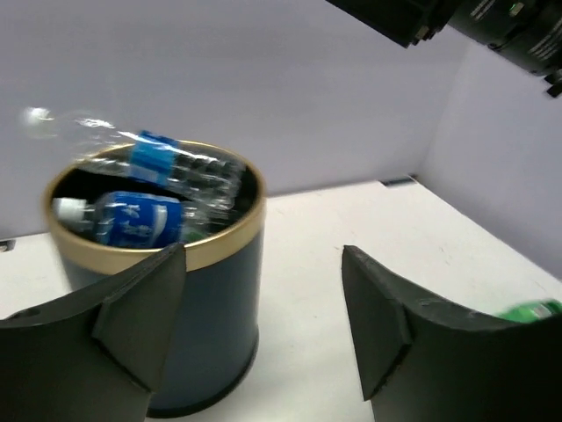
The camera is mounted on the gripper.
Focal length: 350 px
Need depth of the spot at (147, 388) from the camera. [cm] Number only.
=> 11.0
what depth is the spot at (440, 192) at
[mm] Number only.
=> 979
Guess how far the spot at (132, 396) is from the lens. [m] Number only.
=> 0.098
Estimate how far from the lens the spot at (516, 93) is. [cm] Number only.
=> 75.5
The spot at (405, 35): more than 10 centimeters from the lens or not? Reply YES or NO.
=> YES
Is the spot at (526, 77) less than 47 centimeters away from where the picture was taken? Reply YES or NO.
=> NO
